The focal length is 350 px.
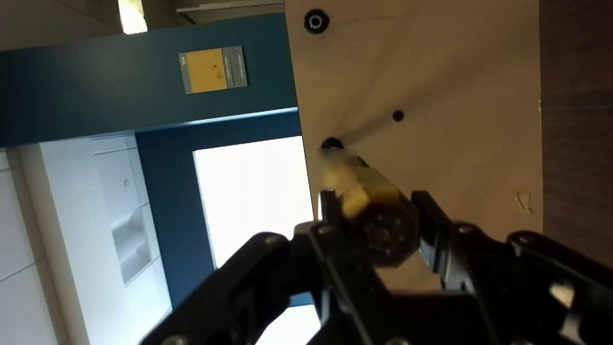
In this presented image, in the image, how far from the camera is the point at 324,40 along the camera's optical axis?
15.56 inches

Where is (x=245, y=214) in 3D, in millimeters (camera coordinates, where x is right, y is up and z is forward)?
(-486, -314, 2675)

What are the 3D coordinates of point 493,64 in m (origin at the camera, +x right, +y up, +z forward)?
(0.212, 0.125, 0.404)

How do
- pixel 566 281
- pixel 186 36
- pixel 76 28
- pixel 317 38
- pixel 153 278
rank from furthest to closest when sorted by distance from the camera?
pixel 153 278 → pixel 76 28 → pixel 186 36 → pixel 317 38 → pixel 566 281

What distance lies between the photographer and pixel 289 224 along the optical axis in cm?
271.1

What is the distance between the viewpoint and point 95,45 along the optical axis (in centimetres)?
158.0

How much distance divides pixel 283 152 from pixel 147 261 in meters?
1.26

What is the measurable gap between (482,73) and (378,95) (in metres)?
0.12

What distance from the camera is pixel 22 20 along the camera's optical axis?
5.688 ft

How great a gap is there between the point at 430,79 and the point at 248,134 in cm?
224.3

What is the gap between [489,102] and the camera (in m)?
0.41

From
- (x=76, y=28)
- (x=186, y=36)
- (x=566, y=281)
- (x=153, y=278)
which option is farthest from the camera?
(x=153, y=278)

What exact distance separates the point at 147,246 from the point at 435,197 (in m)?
2.57

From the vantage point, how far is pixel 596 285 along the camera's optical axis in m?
0.10

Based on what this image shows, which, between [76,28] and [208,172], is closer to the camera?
[76,28]

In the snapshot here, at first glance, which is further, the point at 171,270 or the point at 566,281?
the point at 171,270

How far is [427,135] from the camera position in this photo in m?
0.42

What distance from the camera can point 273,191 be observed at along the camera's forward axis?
104.47 inches

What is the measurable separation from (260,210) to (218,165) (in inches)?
18.19

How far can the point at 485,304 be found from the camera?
0.08m

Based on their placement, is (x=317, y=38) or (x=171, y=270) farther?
(x=171, y=270)

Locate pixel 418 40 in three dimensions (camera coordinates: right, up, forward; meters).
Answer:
(0.123, 0.150, 0.396)

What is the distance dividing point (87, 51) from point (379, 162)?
1675 mm
